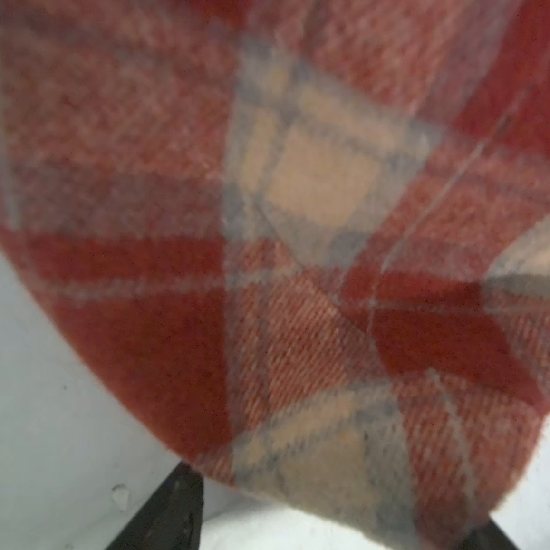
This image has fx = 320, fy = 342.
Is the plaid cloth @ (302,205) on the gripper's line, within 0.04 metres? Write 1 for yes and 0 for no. 0
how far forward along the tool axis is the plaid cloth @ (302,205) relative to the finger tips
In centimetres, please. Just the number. 2.0
